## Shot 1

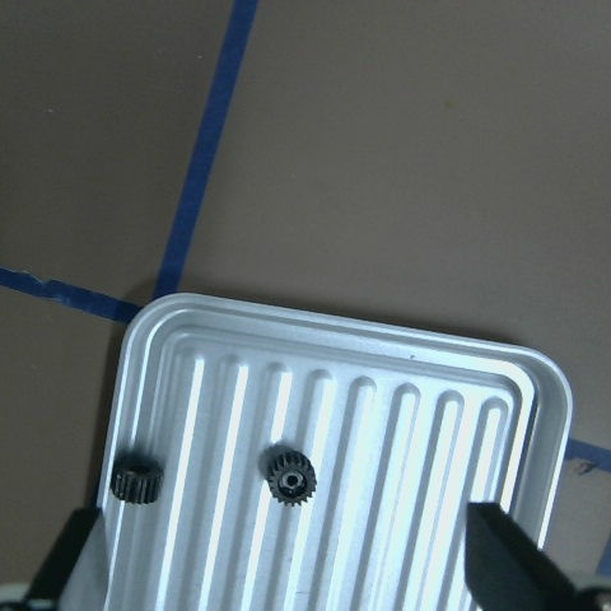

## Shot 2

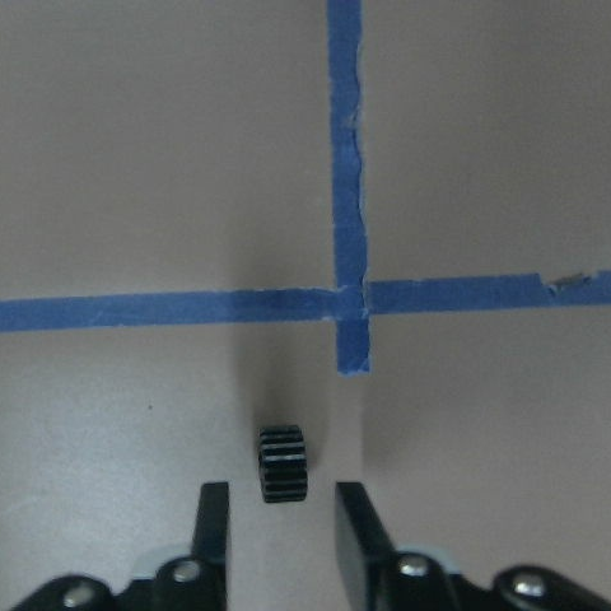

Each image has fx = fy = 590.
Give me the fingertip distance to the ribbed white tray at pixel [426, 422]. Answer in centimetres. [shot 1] I'd put it at 13.4cm.
